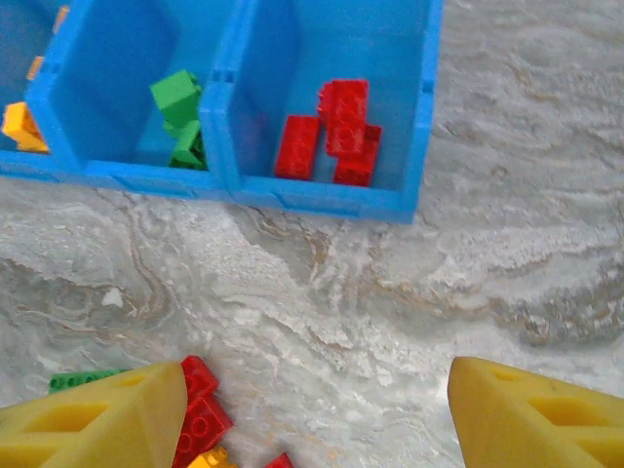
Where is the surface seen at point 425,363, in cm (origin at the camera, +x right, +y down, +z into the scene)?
(8.9, 10.2, 30.0)

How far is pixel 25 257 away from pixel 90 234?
0.072 meters

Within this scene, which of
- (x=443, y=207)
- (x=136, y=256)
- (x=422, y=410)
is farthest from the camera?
(x=136, y=256)

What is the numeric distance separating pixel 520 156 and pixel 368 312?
0.653 feet

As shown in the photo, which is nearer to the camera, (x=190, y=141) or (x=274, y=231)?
(x=190, y=141)

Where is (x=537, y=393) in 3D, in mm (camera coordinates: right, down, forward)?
(42, 30, 71)

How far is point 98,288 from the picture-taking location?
1.188ft

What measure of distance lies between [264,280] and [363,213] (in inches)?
4.20

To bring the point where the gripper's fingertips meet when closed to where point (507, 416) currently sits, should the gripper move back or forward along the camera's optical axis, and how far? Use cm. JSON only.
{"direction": "back", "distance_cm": 2.6}

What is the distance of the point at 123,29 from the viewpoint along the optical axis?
367 millimetres

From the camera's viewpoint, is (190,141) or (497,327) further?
(190,141)

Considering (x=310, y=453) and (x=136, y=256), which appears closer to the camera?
(x=310, y=453)

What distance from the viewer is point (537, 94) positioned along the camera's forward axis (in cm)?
36.3

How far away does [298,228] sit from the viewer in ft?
1.158

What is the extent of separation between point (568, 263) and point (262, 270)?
257 mm

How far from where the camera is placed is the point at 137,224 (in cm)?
37.8

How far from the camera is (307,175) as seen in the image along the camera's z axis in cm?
34.8

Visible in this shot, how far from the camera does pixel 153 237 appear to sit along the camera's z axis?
0.371 meters

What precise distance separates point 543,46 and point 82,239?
1.654 feet

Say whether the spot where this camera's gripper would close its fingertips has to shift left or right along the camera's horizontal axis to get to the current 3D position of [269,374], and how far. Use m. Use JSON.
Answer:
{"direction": "left", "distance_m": 0.037}

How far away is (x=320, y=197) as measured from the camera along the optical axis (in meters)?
0.300

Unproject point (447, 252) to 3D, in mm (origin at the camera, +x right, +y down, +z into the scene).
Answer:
(115, 15, 326)

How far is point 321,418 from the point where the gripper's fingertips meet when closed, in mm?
232

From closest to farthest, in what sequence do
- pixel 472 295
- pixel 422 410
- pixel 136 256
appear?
1. pixel 422 410
2. pixel 472 295
3. pixel 136 256

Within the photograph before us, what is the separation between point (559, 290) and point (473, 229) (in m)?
0.081

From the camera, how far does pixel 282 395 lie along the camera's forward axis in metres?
0.307

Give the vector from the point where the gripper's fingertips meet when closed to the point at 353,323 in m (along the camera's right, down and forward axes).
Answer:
(0.032, 0.039, 0.225)
